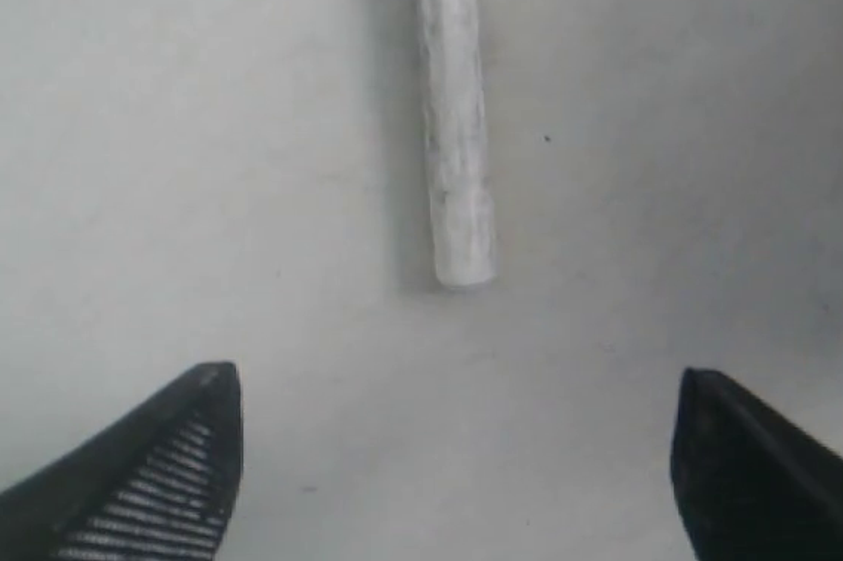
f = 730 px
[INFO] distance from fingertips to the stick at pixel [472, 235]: 5.3 cm
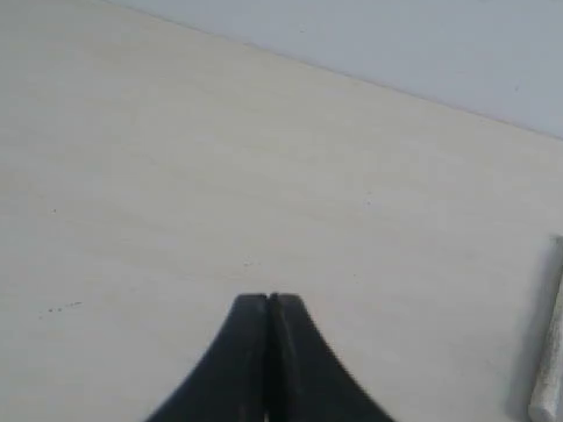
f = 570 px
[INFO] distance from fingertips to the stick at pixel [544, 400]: 29.1 cm
